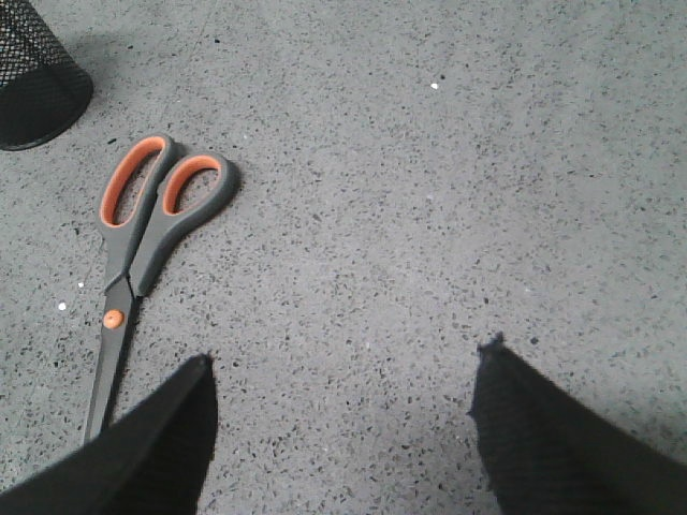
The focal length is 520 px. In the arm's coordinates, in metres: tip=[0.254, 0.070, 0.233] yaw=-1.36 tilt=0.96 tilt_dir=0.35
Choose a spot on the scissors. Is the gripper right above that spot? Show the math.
Scissors: at (142, 241)
Where the gripper would land: (411, 481)
Gap right in the image ~ -0.134 m
Gap up in the image ~ 0.128 m
Image right, in the arm's axes = (cos(yaw), sin(yaw)) = (cos(-1.36), sin(-1.36)) = (0.209, -0.978)
Image up, in the arm's axes = (-sin(yaw), cos(yaw)) = (0.978, 0.209)
Move = gap right * image right + gap up * image up = -0.134 * (0.209, -0.978) + 0.128 * (0.978, 0.209) = (0.097, 0.158) m
New position = tip + move = (0.254, 0.070) + (0.097, 0.158) = (0.351, 0.228) m
Distance to move = sqrt(0.097**2 + 0.158**2) = 0.185 m
Lined up (within 0.02 m)? 0.185 >= 0.02, so no
